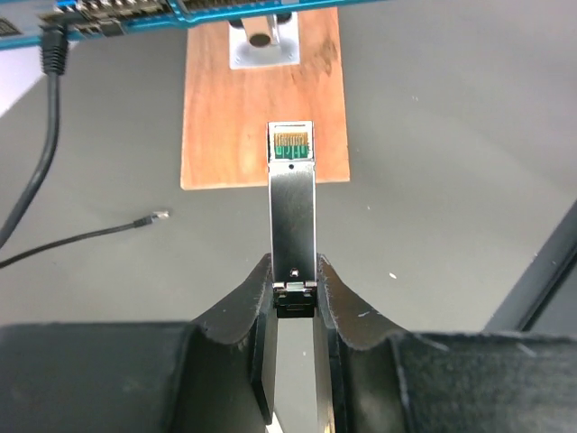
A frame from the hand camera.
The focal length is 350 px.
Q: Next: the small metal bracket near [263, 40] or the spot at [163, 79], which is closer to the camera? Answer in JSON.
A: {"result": "small metal bracket near [263, 40]"}
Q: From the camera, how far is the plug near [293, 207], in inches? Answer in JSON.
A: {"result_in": 4.7}
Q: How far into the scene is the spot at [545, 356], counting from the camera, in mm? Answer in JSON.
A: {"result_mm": 32}
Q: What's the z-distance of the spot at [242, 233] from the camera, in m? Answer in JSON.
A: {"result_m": 0.455}
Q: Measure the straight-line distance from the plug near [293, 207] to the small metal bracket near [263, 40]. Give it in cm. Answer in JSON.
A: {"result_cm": 39.6}
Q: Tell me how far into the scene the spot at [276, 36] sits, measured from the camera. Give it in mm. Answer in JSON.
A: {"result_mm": 479}
